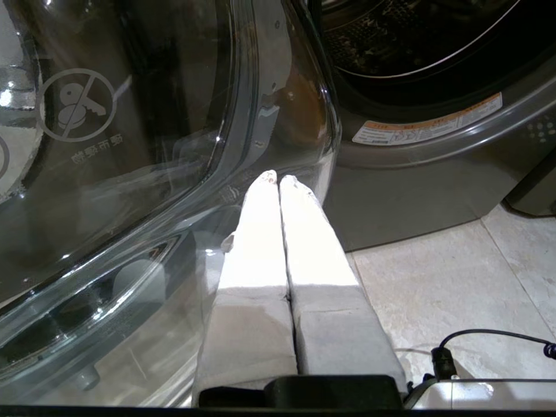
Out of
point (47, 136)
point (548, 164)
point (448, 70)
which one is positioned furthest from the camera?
point (548, 164)

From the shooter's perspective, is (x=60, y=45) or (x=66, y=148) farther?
(x=66, y=148)

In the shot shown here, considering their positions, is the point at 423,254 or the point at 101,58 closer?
the point at 101,58

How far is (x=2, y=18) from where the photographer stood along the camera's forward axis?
0.291 metres

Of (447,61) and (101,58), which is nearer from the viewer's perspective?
(101,58)

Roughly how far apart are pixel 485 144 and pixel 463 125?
54 mm

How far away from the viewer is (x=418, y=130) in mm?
607

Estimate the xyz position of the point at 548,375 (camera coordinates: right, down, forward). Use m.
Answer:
(0.501, 0.312, 0.749)

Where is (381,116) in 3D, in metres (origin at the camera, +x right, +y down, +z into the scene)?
(0.149, -0.135, 0.571)

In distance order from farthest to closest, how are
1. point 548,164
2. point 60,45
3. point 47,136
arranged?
point 548,164, point 47,136, point 60,45

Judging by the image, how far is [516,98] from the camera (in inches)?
24.32

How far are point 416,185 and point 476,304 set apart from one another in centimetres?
31.7

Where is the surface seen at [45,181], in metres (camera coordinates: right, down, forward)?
(-0.279, -0.033, 0.427)

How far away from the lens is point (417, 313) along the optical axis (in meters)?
0.786

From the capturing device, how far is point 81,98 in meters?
0.372

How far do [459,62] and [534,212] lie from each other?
49.1cm

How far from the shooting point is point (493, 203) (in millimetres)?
864

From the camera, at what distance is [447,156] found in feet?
2.089

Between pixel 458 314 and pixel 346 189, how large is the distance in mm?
386

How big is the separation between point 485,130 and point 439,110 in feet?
0.302

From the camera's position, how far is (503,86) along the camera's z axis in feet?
1.977

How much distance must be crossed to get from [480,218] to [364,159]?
49.4 centimetres

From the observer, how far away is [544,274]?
0.868 m
